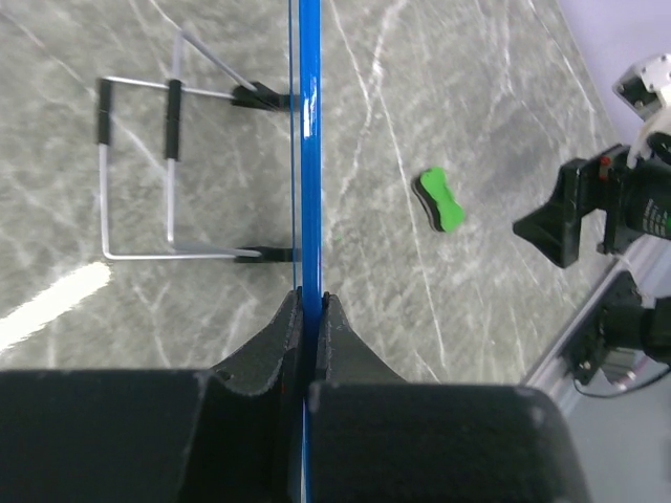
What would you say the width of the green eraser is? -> 3.6 cm
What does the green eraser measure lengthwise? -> 7.4 cm
